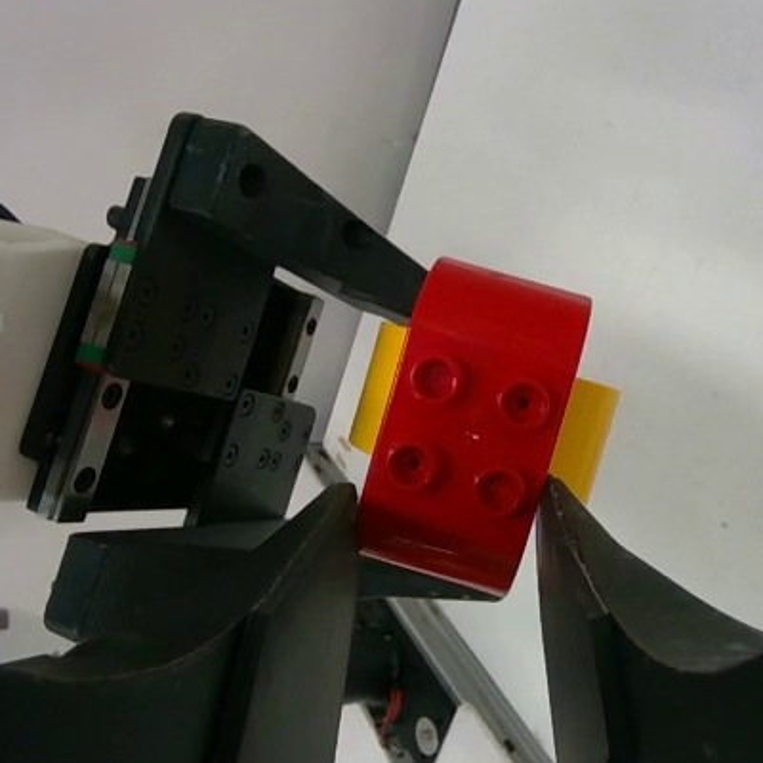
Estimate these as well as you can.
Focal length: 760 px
Could you tell me the width of the red lego?
Options: 0.128 metres | 0.030 metres | 0.263 metres | 0.062 metres
0.030 metres
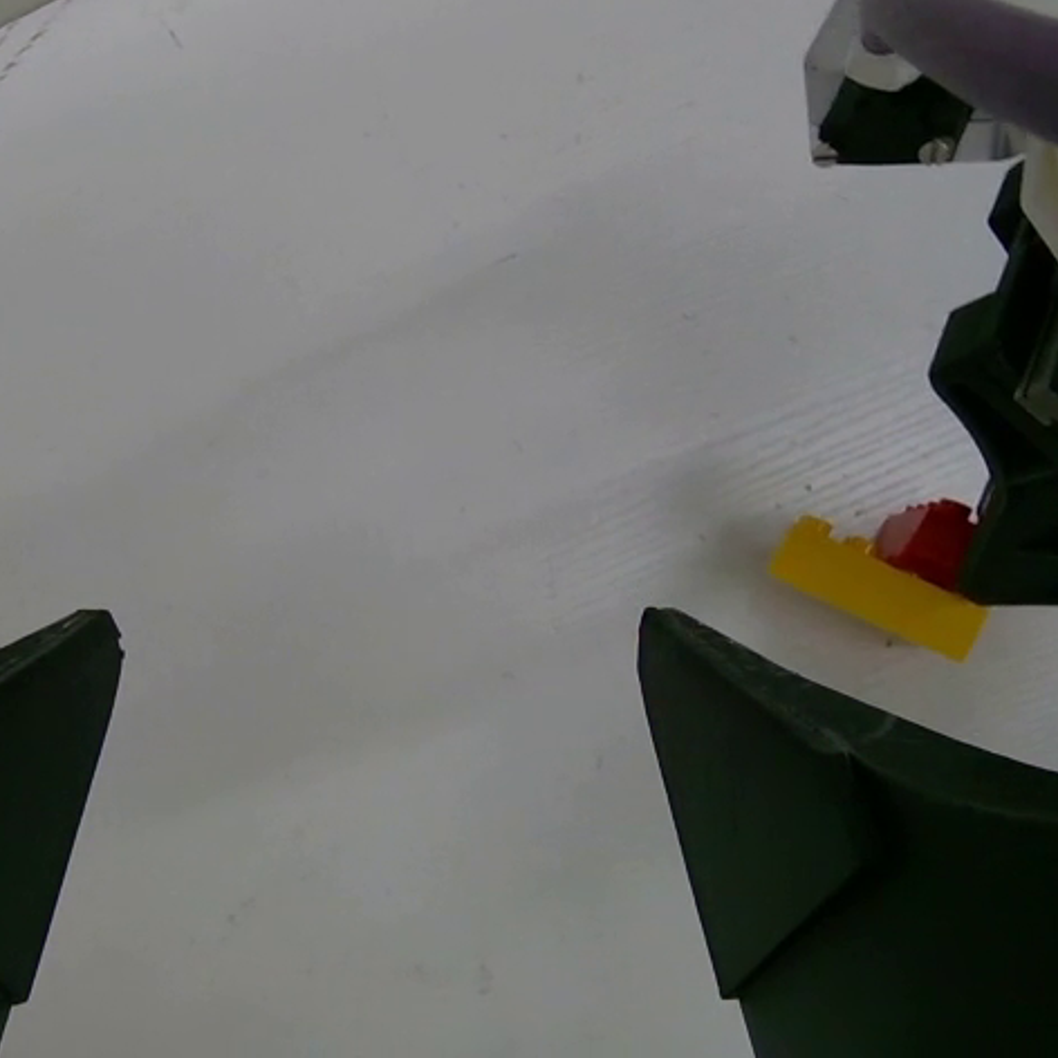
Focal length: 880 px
Could you tell me the width of the yellow lego brick?
0.019 metres
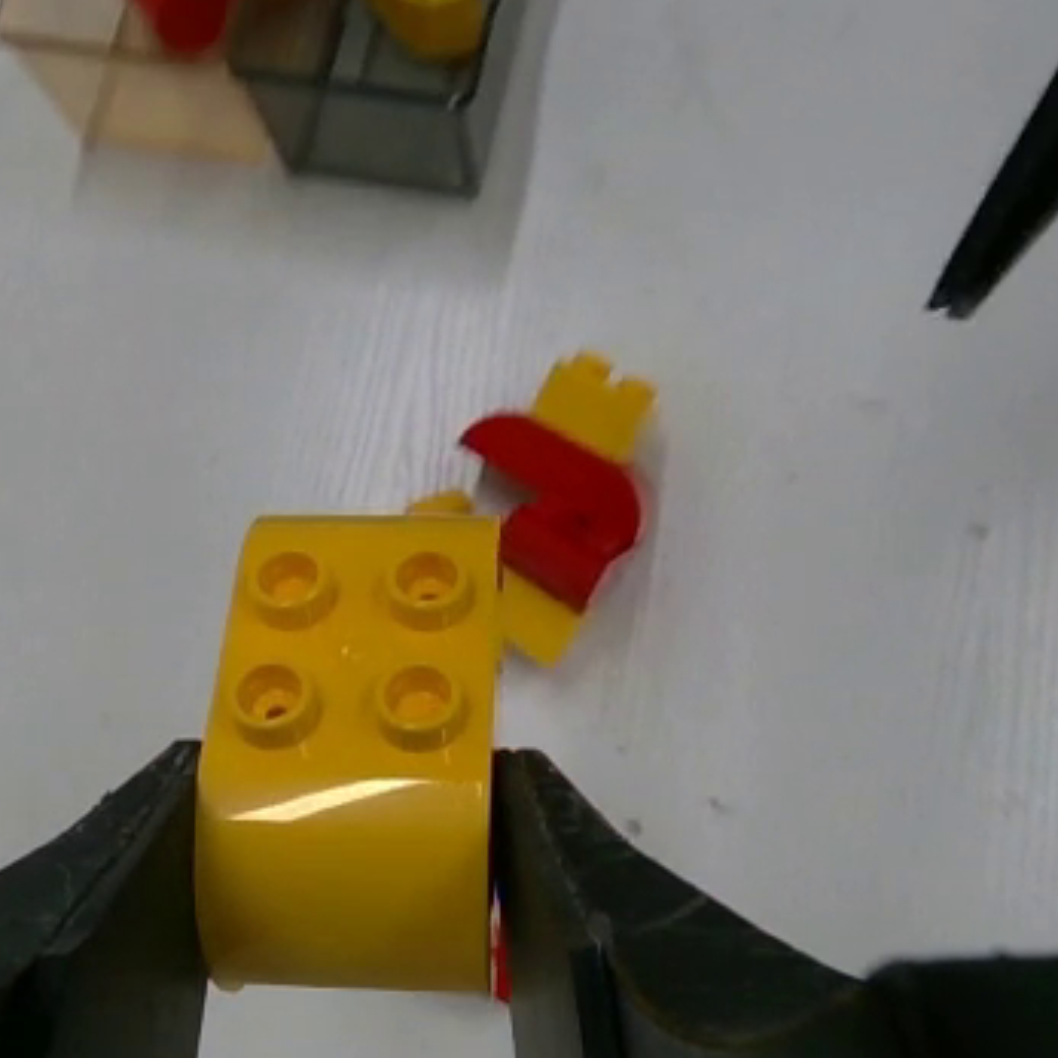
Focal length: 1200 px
Could you tell me the width of the studded yellow block @ (x=346, y=754)?
Options: 0.046 metres | 0.031 metres | 0.021 metres
0.031 metres
